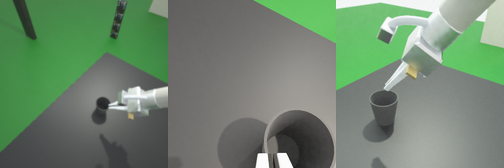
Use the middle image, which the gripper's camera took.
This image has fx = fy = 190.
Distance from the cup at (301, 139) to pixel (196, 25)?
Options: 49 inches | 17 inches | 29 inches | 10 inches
10 inches
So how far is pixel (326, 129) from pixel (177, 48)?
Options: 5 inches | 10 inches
10 inches
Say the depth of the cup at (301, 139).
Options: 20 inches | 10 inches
10 inches
